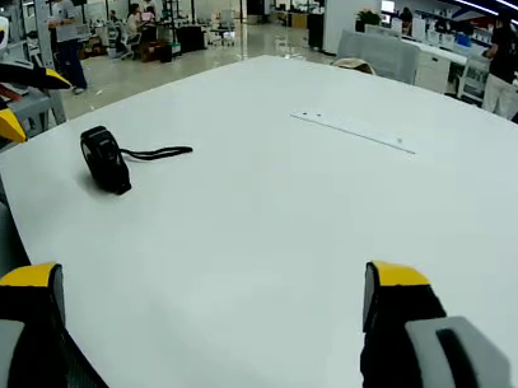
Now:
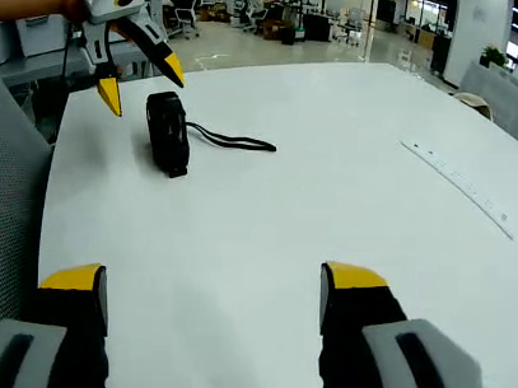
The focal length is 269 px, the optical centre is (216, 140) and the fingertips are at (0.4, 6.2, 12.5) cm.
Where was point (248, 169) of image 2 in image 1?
[177, 170]
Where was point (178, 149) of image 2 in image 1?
[119, 169]
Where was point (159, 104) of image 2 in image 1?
[93, 138]
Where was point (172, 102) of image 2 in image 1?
[104, 134]
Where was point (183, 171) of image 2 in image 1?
[128, 186]
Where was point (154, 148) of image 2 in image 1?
[95, 177]
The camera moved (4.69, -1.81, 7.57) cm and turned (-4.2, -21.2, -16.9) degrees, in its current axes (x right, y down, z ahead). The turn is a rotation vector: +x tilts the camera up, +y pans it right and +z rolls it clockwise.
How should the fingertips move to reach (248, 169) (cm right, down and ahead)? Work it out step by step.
Match in image 1: (177, 170)
Lens distortion: small
Without the rotation = (177, 170) rotated by (4.2, 21.2, 16.9) degrees = (272, 153)
Shift in x = 272 - 248 = 24 px
Pixels from centre = 272 - 216 = 56 px
Depth = (focal length * move right - pixels from centre * move ahead) / shift = (269 * 4.69 - 56 * 7.57) / 24 = (1261.61 - 423.92) / 24 = 837.69 / 24 = 34.9 cm
Right of the camera = (x - centre x) * depth / focal length = (248 - 216) * 34.9 / 269 = 4.2 cm
Down from the camera = (y - centre y) * depth / focal length = (169 - 140) * 34.9 / 269 = 3.8 cm
Offset = (right, down, depth) - fingertips = (4.2, 3.8, 34.9) - (0.4, 6.2, 12.5) = (3.8, -2.4, 22.4) cm
Is that point where the fingertips would close? no
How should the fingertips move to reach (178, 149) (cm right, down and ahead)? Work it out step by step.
Match in image 1: (119, 169)
Lens distortion: too large to triangulate
Depth by eye: about 33.6 cm
Right of the camera = (x - centre x) * depth / focal length = (178 - 216) * 33.6 / 269 = -4.7 cm
Down from the camera = (y - centre y) * depth / focal length = (149 - 140) * 33.6 / 269 = 1.1 cm
Offset = (right, down, depth) - fingertips = (-4.7, 1.1, 33.6) - (0.4, 6.2, 12.5) = (-5.1, -5.1, 21.1) cm
Is that point where the fingertips would close? no
